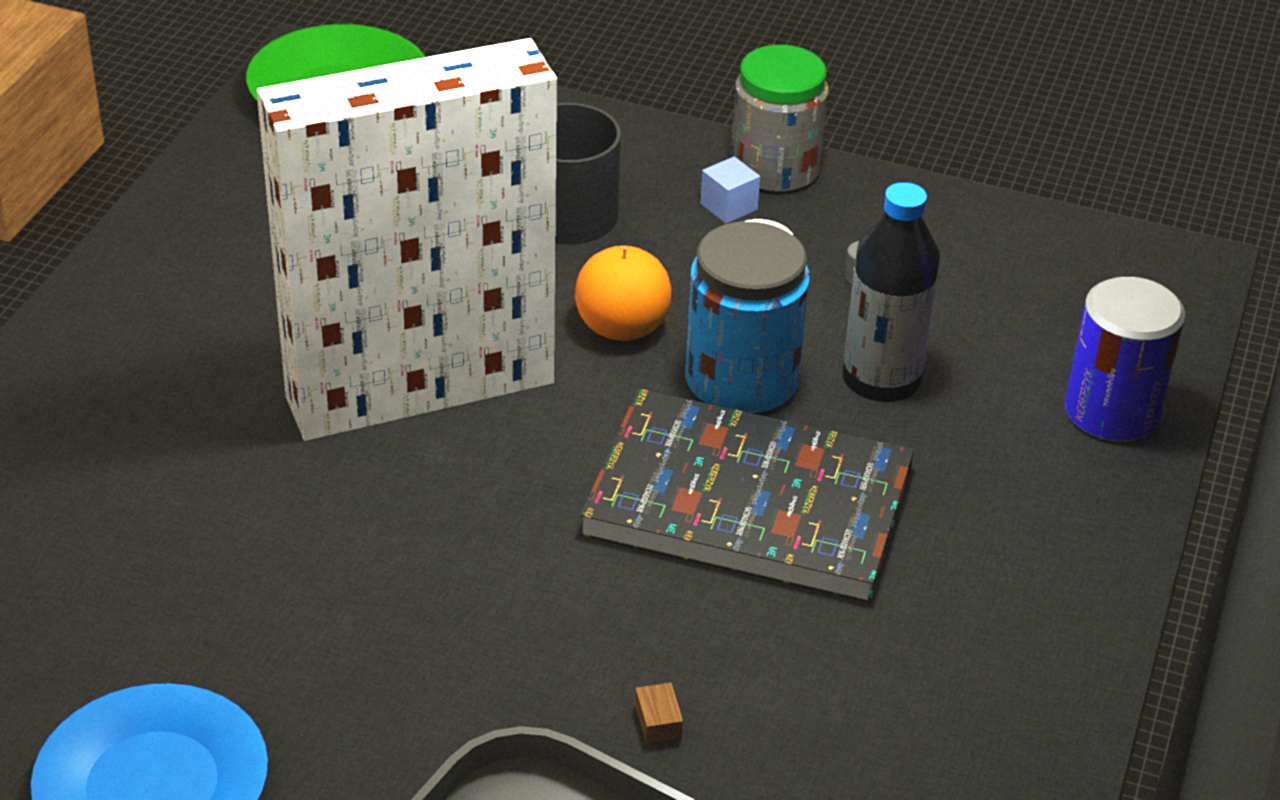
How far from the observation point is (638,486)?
1677 mm

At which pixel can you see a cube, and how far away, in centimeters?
(730, 189), 193.4 centimeters

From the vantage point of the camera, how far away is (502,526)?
1.670 m

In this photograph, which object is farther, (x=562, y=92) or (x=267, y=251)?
(x=562, y=92)

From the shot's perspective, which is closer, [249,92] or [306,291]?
[306,291]

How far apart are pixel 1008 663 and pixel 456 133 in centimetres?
53.5

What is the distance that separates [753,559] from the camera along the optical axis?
1632 millimetres

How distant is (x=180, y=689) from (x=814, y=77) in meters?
0.772

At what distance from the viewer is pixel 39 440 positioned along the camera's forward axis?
1724 millimetres

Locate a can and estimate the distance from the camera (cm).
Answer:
(1124, 358), 170.2 cm

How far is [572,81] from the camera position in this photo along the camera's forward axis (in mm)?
3799

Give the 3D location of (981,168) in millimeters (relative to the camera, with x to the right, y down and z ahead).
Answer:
(547, -371, 3648)

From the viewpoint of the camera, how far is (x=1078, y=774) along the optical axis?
1.511 metres

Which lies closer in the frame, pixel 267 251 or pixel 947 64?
pixel 267 251

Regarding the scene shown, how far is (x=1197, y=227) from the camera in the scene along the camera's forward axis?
3548 millimetres

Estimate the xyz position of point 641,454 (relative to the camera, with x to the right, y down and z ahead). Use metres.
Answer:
(0.001, 0.041, 1.703)

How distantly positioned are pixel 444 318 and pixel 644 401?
167mm

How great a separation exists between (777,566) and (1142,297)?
35.4 cm

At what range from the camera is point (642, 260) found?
180.1 cm
